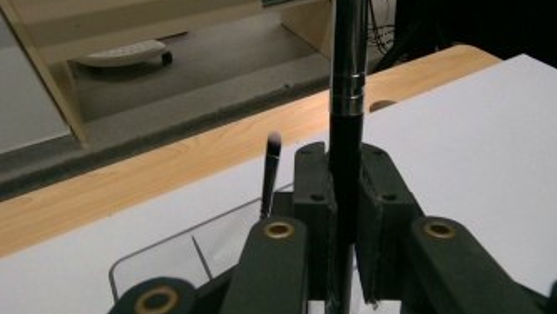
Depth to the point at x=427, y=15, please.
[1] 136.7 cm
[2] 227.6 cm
[1] 136.7 cm
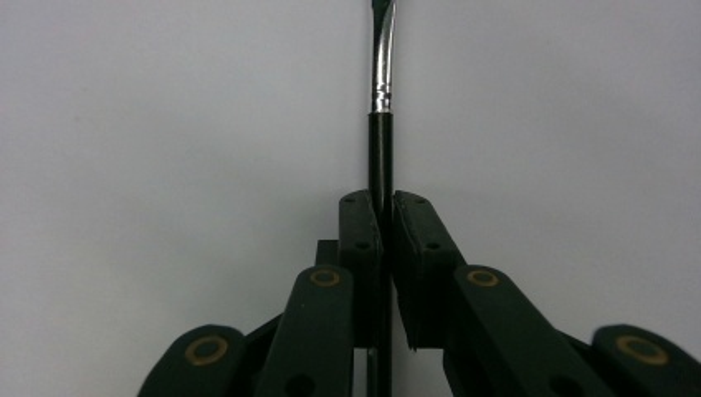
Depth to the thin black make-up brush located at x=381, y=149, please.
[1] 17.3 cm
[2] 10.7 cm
[2] 10.7 cm
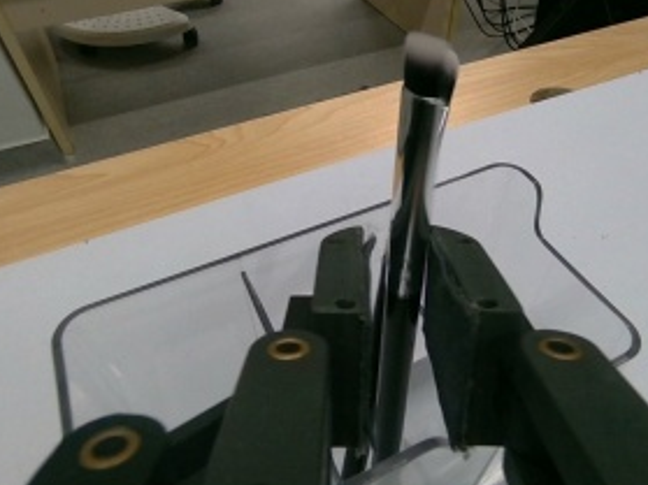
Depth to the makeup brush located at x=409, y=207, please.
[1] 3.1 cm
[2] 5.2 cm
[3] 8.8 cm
[3] 8.8 cm
